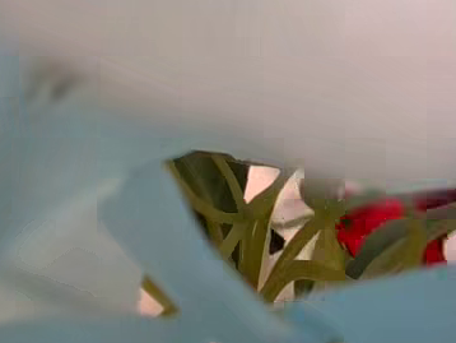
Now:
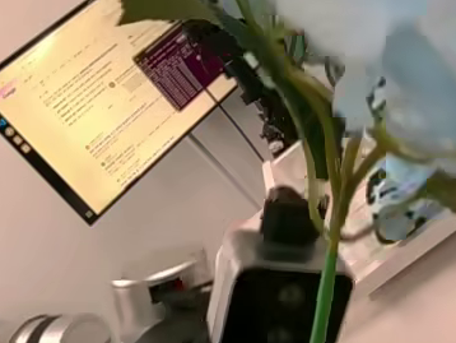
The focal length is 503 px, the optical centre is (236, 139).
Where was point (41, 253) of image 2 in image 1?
out of view
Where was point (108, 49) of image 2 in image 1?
out of view
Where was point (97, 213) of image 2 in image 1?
out of view
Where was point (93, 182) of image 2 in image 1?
out of view
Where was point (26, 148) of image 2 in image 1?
out of view
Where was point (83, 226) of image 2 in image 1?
out of view
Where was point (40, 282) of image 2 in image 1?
out of view
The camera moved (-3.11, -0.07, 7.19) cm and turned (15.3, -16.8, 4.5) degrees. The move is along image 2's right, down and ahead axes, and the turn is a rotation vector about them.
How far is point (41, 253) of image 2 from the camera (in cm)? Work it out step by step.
Match in image 1: out of view, so can't triangulate
Estimated depth: about 250.6 cm
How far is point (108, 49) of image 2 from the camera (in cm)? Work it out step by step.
Match in image 1: out of view, so can't triangulate
Estimated depth: about 189.8 cm
